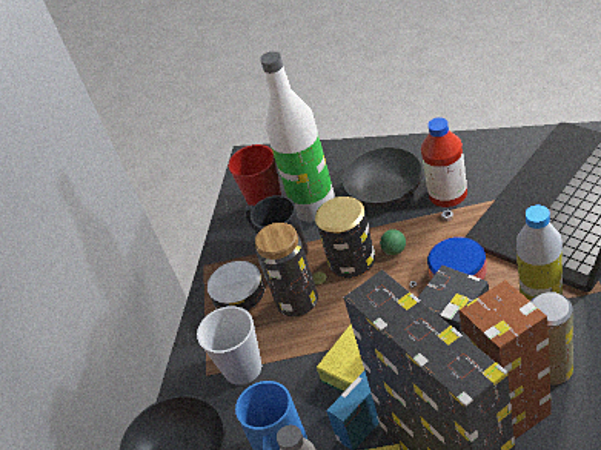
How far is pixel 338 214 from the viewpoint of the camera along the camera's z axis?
1.341 metres

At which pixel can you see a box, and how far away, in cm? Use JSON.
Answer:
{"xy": [354, 413], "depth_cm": 114.6}

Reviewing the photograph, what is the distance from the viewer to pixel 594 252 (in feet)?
4.296

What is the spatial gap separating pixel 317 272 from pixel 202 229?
1179 mm

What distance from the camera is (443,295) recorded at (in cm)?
117.2

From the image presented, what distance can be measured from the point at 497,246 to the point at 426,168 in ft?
0.547

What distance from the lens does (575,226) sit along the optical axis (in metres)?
1.352

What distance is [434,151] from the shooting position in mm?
1389

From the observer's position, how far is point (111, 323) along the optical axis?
67.33 inches

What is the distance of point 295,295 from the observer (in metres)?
1.326

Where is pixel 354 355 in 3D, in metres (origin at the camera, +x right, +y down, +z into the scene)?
(0.074, 0.179, 1.247)

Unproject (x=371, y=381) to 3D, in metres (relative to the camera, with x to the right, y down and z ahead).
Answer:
(0.086, 0.189, 1.097)

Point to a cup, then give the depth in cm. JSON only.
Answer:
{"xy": [252, 165], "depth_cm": 152.5}

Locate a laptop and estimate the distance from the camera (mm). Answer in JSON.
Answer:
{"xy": [589, 192], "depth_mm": 1395}

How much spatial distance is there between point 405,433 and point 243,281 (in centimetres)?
39.7

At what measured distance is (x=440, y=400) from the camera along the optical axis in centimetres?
92.0
